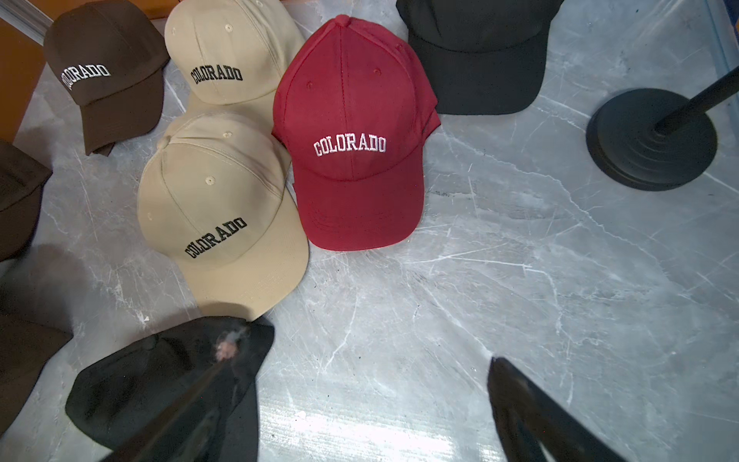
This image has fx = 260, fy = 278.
Sweeping across the image from its right edge, which of the beige cap at [219, 218] or the red cap at [355, 100] would the gripper draw level with first?
Answer: the red cap
When shrinking the frame from the left edge only, which survives the crop longest, the red cap at [355, 100] or the beige cap at [219, 218]?
Answer: the red cap
